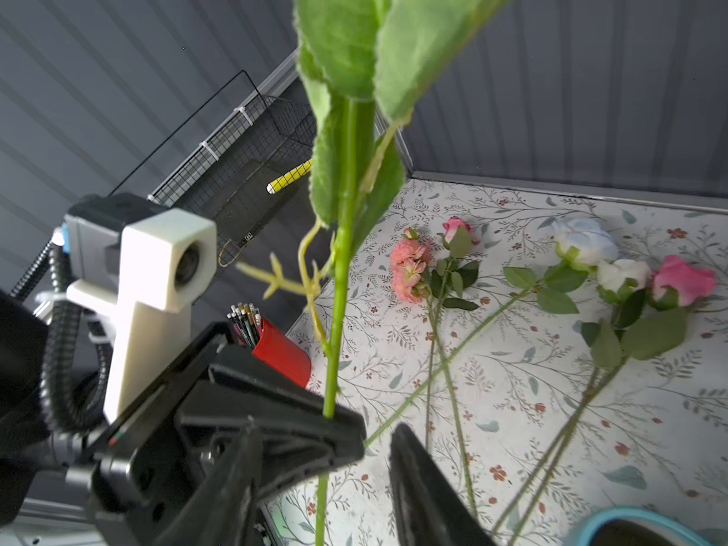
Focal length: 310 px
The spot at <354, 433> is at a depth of 132 mm.
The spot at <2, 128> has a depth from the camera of 340 mm.
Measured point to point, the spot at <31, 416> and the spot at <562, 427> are 496 mm apart.
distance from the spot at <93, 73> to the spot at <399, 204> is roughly 622 mm
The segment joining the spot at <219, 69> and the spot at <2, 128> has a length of 310 mm.
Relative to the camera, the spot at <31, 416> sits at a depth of 130 mm.
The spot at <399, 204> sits 781 mm from the camera.
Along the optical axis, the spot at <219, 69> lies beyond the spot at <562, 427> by 83 mm.
